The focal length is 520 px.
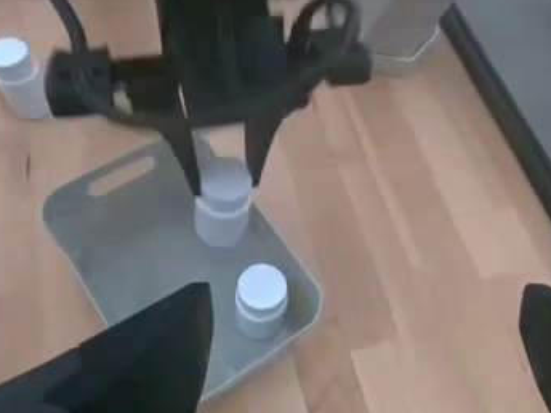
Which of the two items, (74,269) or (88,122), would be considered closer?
(74,269)

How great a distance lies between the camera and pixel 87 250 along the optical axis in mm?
462

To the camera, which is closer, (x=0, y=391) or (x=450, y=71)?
(x=0, y=391)

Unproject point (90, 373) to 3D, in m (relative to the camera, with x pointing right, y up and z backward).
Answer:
(-0.025, -0.023, -0.071)

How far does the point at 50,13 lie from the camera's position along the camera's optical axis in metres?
0.613

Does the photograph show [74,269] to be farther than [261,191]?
No

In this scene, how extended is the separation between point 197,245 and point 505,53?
1.775 m

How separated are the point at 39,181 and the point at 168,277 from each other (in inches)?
6.30

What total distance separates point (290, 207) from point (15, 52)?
11.14 inches

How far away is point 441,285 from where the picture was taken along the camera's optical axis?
464 millimetres

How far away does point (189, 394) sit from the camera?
102mm

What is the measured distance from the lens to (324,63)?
296 millimetres

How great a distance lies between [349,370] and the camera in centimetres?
42.2

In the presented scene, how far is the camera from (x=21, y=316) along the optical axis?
0.435 m

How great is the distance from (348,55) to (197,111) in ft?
0.324

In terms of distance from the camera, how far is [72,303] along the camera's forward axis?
44.2 cm

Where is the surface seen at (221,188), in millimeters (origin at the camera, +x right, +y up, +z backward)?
(-36, 12, -358)
